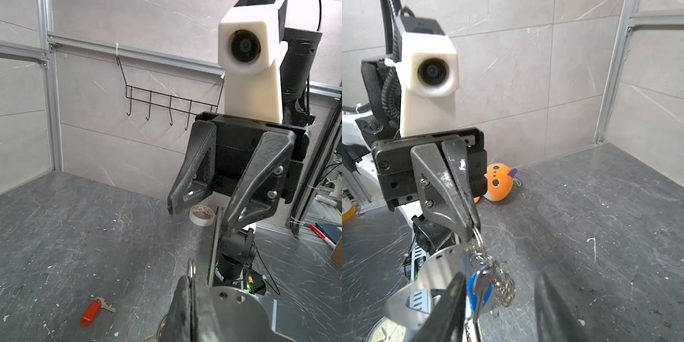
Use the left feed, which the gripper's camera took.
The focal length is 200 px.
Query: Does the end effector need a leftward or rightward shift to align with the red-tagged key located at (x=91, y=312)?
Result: left
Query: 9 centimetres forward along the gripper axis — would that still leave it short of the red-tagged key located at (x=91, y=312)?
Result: Yes
